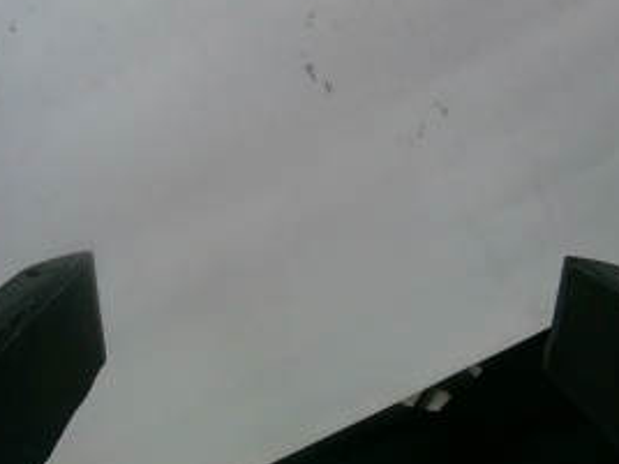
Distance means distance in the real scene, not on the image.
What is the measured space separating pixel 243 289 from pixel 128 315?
2.18 inches

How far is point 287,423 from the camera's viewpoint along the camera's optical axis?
0.817ft

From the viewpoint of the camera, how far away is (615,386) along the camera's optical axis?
0.083m

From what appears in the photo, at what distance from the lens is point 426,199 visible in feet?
0.770

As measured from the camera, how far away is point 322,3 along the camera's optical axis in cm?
21.1

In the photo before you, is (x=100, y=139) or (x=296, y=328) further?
(x=296, y=328)

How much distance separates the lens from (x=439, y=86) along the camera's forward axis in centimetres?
22.5

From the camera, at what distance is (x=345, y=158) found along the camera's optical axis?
0.741ft

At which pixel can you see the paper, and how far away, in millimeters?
[269,171], 223 millimeters

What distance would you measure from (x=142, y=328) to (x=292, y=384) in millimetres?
77

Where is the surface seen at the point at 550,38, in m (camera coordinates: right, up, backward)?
(0.104, 0.084, -0.227)

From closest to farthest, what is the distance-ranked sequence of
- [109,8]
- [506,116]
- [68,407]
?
[68,407], [109,8], [506,116]

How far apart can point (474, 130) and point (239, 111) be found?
4.15 inches

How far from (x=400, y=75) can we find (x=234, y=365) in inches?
6.06

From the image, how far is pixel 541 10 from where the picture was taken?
22.4cm

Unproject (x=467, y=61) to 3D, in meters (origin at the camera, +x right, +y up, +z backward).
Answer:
(0.068, 0.074, -0.224)

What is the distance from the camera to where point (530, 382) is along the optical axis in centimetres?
37.8

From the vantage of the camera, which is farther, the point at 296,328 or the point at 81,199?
the point at 296,328
